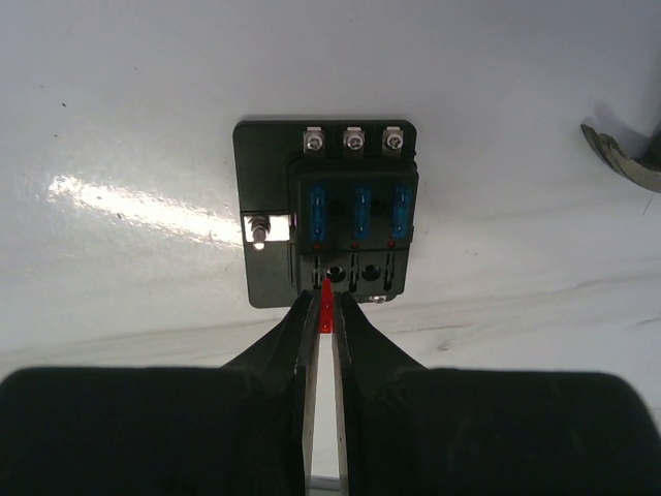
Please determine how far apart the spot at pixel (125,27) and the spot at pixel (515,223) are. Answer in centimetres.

17.5 centimetres or so.

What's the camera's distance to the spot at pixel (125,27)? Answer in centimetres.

It's 13.3 centimetres away.

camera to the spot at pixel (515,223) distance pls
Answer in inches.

Estimated at 7.4 inches.

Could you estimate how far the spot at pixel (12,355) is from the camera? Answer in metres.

About 0.195 metres from the camera.

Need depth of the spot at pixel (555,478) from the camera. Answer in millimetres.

The spot at pixel (555,478) sits about 29 millimetres away.

